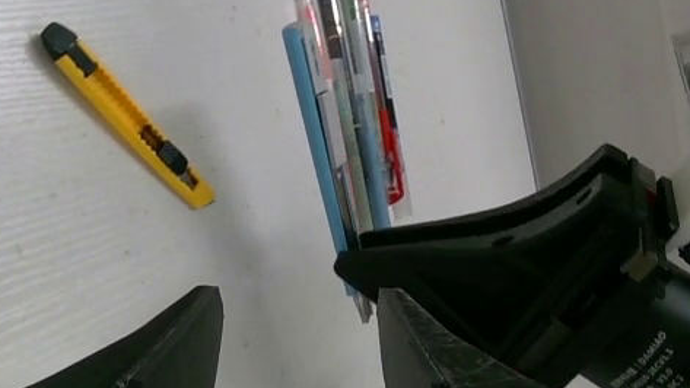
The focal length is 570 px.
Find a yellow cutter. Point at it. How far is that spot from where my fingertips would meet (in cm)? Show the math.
Where the fingertips would meet: pixel (298, 298), depth ≈ 14.9 cm
Yellow cutter: pixel (72, 56), depth ≈ 22.5 cm
Ahead = object depth − fingertip depth = 22.5 − 14.9 = 7.6 cm
Right of the fingertips ≈ -9.3 cm
Down from the fingertips ≈ -8.7 cm
Total distance = √(ahead² + right² + down²) = √(7.6² + (-9.3)² + (-8.7)²) = 14.8 cm
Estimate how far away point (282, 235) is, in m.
0.322
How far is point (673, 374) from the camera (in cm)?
19.8
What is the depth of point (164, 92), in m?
0.267
